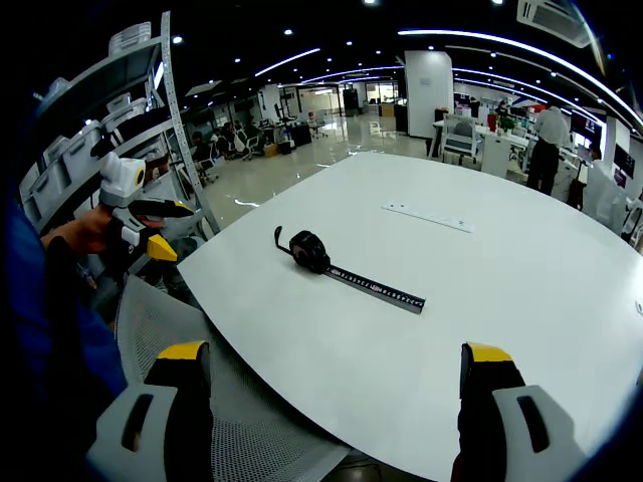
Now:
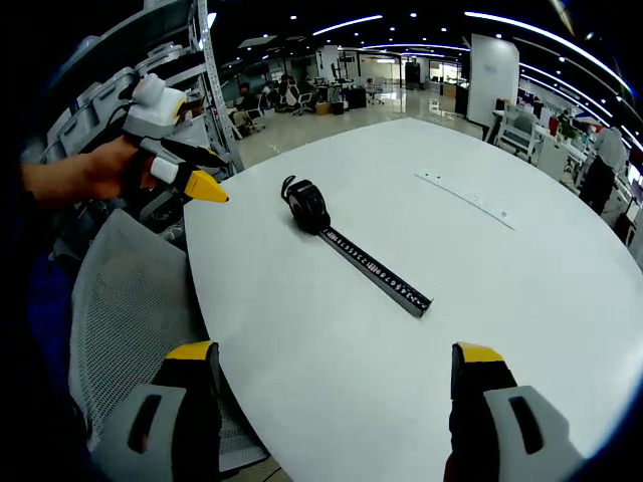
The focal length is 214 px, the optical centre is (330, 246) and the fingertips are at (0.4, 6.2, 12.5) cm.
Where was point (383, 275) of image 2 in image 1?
[385, 291]
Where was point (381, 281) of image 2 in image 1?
[384, 296]
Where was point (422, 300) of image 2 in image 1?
[419, 301]
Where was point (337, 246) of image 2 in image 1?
[341, 279]
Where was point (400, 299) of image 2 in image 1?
[402, 305]
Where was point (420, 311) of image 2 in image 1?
[419, 309]
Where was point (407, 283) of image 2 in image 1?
[404, 292]
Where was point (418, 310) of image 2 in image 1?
[417, 308]
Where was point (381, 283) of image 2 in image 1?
[385, 297]
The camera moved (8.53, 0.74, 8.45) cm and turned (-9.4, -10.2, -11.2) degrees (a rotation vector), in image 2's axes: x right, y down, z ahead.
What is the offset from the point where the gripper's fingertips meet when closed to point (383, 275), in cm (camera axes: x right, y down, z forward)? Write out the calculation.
In image 1: (385, 291)
Lens distortion: small
Corrected for the turn = (385, 291) rotated by (9.4, 10.2, 11.2) degrees = (419, 271)
Disparity in x = 419 - 383 = 36 px
Pixels from centre = 419 - 330 = 89 px
Depth = (focal length * move right - pixels from centre * move ahead) / disparity = (214 * 8.53 - 89 * 8.45) / 36 = (1825.42 - 752.05) / 36 = 1073.37 / 36 = 29.8 cm
Right of the camera ~ 7.5 cm
Down from the camera ~ 4.2 cm
From the fingertips = (right, down, depth) - fingertips = (7.5, 4.2, 29.8) - (0.4, 6.2, 12.5) = (7.1, -2.0, 17.3) cm
Would the fingertips close on that exact spot? no
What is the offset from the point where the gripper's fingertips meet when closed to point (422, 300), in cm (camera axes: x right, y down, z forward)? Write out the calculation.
In image 1: (419, 301)
Lens distortion: small
Corrected for the turn = (419, 301) rotated by (9.4, 10.2, 11.2) degrees = (453, 289)
Disparity in x = 453 - 422 = 31 px
Pixels from centre = 453 - 330 = 123 px
Depth = (focal length * move right - pixels from centre * move ahead) / disparity = (214 * 8.53 - 123 * 8.45) / 31 = (1825.42 - 1039.35) / 31 = 786.07 / 31 = 25.4 cm
Right of the camera ~ 12.0 cm
Down from the camera ~ 7.1 cm
From the fingertips = (right, down, depth) - fingertips = (12.0, 7.1, 25.4) - (0.4, 6.2, 12.5) = (11.6, 0.9, 12.9) cm
Would the fingertips close on that exact spot? no
